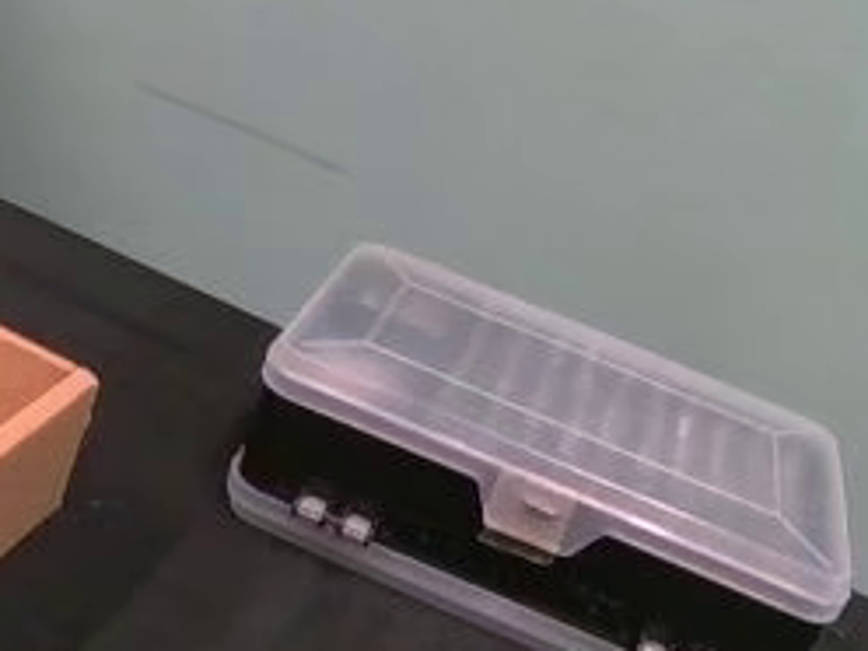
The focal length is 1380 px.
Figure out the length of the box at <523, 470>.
Approximately 15.2 cm.

